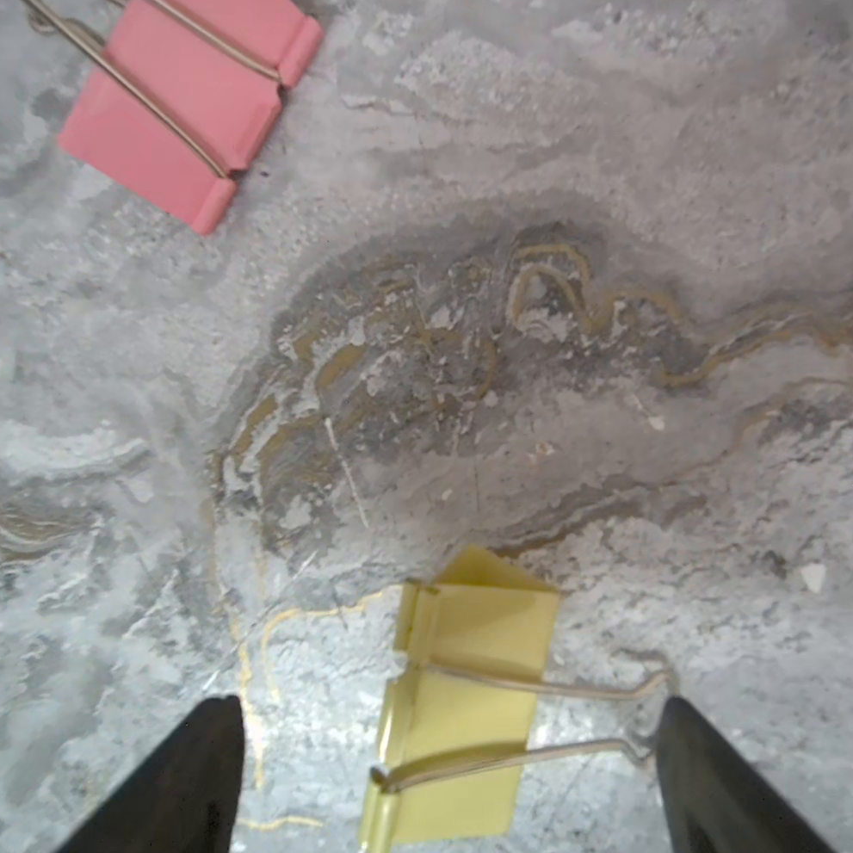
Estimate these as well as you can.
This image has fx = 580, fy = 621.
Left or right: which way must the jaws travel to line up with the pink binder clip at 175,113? Left, I think.
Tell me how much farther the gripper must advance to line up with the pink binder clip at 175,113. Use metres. That'd be 0.069 metres.
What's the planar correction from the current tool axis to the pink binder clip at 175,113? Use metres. The gripper should go 0.058 metres to the left and 0.084 metres up.
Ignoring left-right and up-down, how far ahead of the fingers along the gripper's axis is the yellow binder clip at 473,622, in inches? Approximately 0.8 inches.
